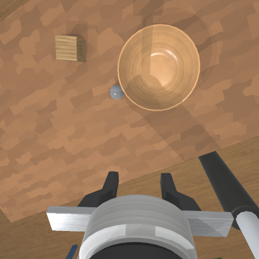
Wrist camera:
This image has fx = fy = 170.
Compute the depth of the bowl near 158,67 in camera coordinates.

~39.9 centimetres

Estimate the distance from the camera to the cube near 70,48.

~37.7 centimetres

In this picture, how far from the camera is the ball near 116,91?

~40.2 centimetres

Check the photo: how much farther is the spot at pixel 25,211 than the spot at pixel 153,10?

~24.6 centimetres

